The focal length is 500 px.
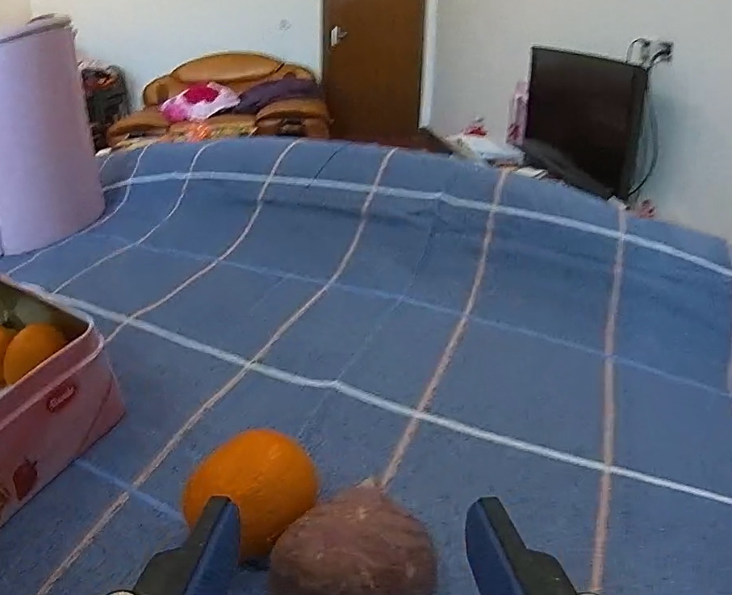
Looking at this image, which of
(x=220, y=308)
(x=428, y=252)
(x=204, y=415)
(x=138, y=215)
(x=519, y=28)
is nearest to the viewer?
(x=204, y=415)

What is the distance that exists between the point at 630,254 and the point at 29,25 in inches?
19.65

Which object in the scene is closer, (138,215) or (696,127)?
(138,215)

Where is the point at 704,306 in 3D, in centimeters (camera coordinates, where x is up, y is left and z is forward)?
(0.3, -21.5, 26.4)

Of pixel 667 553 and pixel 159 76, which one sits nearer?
pixel 667 553

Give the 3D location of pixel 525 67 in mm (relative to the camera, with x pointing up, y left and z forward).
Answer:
(1199, -805, 2253)

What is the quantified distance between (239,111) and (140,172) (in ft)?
9.973

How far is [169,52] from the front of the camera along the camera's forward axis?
11.789 ft

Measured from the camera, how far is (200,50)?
3637 millimetres

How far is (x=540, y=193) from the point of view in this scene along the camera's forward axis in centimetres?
32.6

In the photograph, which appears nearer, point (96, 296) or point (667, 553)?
point (667, 553)

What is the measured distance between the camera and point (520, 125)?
2.100m

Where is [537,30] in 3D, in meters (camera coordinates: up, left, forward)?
(1.334, -0.824, 2.073)

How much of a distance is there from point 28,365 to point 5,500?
0.235 ft

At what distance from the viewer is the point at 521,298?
29.7 cm

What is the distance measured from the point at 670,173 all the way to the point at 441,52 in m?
2.933

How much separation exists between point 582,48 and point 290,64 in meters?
2.524

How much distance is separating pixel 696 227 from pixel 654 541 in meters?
1.364

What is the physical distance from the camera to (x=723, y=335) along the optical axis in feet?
0.837

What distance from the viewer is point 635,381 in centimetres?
24.1

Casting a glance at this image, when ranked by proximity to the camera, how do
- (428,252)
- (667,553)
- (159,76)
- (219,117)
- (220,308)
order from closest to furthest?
(667,553) → (220,308) → (428,252) → (219,117) → (159,76)

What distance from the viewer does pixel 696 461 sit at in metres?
0.189

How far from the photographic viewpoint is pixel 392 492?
178mm
